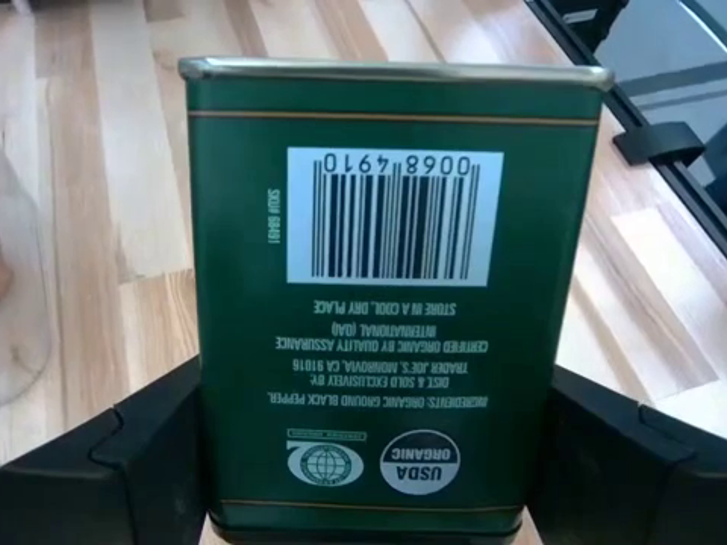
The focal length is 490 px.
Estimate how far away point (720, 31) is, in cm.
167.8
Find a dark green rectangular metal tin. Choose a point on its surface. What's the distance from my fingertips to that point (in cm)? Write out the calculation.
Where the fingertips would meet: at (365, 363), depth ≈ 11.0 cm
Dark green rectangular metal tin: at (388, 288), depth ≈ 6.9 cm
Ahead = object depth - fingertip depth = 6.9 - 11.0 = -4.1 cm
Right of the fingertips ≈ 0.0 cm
Down from the fingertips ≈ -1.7 cm
Total distance = sqrt(ahead^2 + right^2 + down^2) = sqrt((-4.1)^2 + 0.0^2 + (-1.7)^2) = 4.4 cm
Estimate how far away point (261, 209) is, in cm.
6.6
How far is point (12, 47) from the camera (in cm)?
38.2
